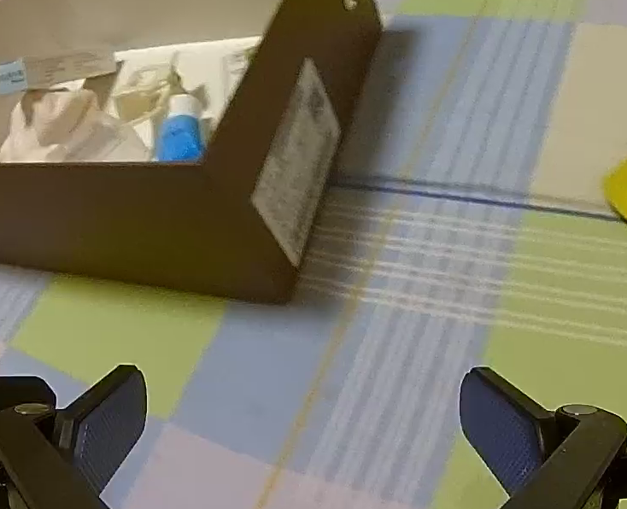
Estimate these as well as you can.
1. Estimate the camera's range to point (546, 209). In centimetres, please. Just the number.
33
2. Estimate the camera's range to point (271, 312). In centimetres, please. Just the number.
35
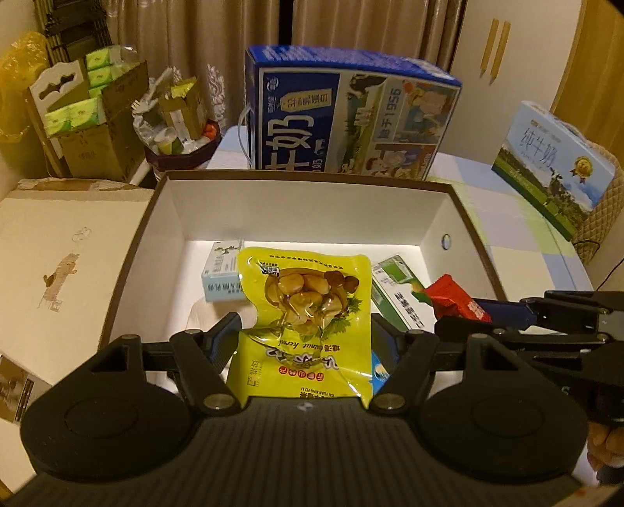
3. Estimate the camera's range to point (130, 376). In centimetres, please. Just the number.
6
4. Estimate the camera's range to point (173, 160). In centimetres, please. Just the number.
92
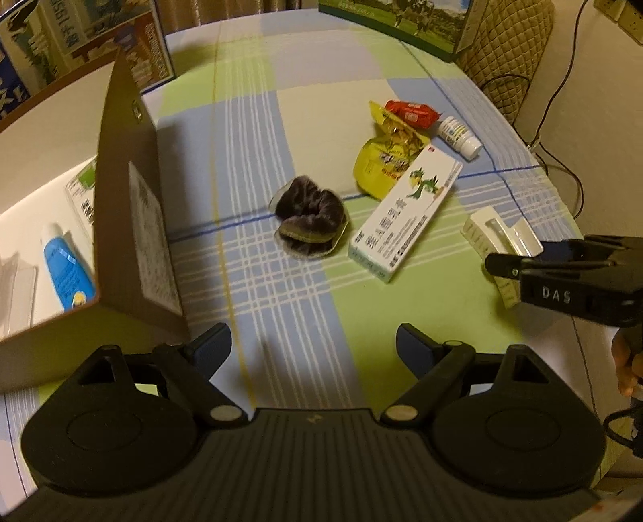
5. Estimate the camera's range to point (474, 186). In centimetres, please. Just the number.
27
6. Estimate the camera's range to point (265, 164). In centimetres, please. Just the number.
27
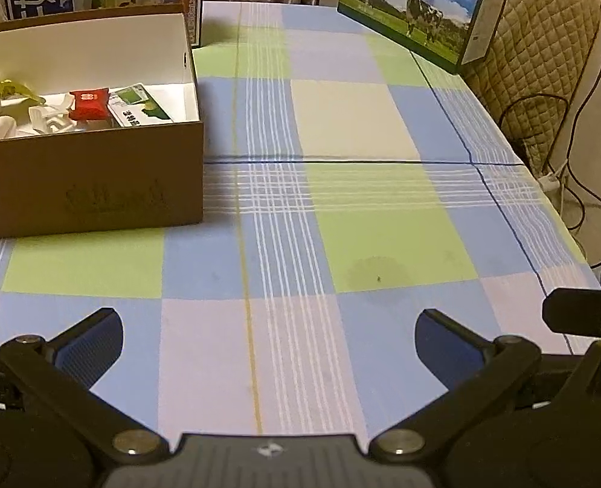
7. Estimate the camera's range to point (34, 365). In centimetres, please. Just the number.
8
8. Estimate the camera's range to point (516, 99). In centimetres, please. Just the number.
93
